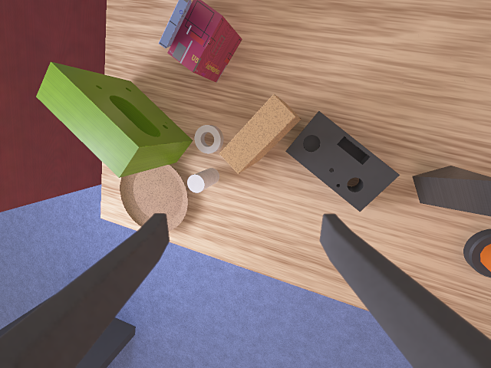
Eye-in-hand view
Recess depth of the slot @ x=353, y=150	0.03 m
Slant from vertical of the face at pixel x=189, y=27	90 deg
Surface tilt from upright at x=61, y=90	90 deg
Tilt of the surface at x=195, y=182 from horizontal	0 deg
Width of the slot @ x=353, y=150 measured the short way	0.02 m
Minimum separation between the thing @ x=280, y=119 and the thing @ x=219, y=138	0.05 m
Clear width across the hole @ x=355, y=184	0.03 m
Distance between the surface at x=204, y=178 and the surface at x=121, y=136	0.17 m
